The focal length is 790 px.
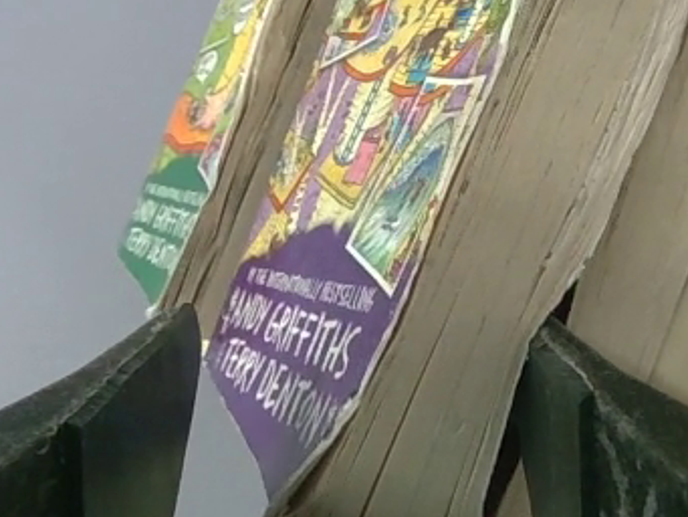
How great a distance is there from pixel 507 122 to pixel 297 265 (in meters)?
0.074

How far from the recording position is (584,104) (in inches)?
5.19

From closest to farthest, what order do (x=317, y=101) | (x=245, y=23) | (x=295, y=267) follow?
(x=295, y=267) < (x=317, y=101) < (x=245, y=23)

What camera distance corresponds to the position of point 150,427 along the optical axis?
0.397 feet

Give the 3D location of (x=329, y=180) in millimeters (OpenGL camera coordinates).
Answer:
(-3, 19, -188)

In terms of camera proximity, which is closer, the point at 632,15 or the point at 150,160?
the point at 632,15

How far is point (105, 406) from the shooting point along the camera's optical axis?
4.02 inches

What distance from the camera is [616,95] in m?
0.132

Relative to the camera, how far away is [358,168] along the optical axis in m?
0.173

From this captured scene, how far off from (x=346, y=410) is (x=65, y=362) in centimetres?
62.3

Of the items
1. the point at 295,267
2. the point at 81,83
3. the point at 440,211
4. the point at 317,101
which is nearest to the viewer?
the point at 440,211

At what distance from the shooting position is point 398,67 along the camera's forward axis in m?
0.173

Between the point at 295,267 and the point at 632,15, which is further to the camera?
the point at 295,267

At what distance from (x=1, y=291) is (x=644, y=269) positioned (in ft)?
2.036

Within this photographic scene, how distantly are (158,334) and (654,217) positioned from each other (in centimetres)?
9.4

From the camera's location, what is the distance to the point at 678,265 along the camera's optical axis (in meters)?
0.155

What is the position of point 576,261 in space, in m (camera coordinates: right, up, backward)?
(0.040, 0.000, -0.134)

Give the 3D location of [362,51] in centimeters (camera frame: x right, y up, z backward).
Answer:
(0.5, 5.3, -20.2)

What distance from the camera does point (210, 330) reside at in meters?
0.253

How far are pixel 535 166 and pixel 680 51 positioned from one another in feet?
0.137

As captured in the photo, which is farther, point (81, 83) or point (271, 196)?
point (81, 83)

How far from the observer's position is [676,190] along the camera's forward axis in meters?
0.151

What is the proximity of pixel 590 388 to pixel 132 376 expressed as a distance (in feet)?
0.204
